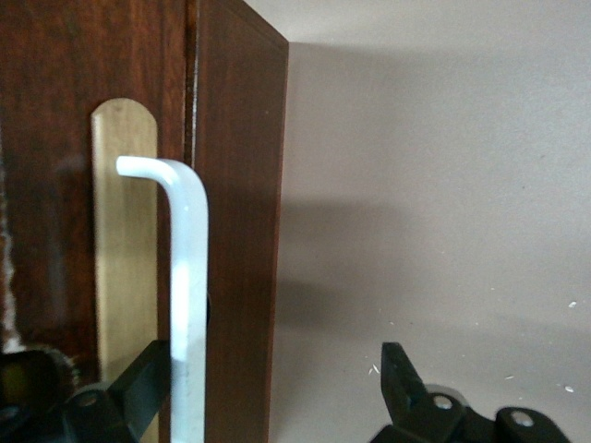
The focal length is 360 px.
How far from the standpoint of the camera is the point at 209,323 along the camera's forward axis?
0.660 feet

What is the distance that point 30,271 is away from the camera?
0.108m

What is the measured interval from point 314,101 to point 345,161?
5.0cm

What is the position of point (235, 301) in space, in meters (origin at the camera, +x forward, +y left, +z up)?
(0.227, 0.040, -0.048)

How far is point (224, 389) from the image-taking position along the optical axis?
8.92 inches

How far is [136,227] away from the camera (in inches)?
5.51

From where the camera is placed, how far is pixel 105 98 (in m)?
0.124

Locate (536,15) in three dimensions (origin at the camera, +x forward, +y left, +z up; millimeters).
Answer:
(205, -137, 121)

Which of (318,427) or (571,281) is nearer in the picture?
(571,281)

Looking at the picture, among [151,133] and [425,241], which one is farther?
[425,241]

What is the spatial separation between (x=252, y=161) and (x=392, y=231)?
0.108m

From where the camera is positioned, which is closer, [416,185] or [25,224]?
[25,224]

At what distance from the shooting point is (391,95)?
9.44 inches

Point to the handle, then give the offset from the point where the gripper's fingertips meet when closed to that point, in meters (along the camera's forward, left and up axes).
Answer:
(189, 277), offset (-0.038, 0.028, 0.044)

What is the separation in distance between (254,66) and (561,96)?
0.181m

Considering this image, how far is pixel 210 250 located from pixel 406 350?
160mm

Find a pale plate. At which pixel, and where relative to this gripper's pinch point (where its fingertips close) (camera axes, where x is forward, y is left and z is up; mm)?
[124, 240], offset (-29, 56, 57)

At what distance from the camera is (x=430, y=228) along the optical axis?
0.241 metres

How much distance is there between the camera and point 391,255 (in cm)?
25.2
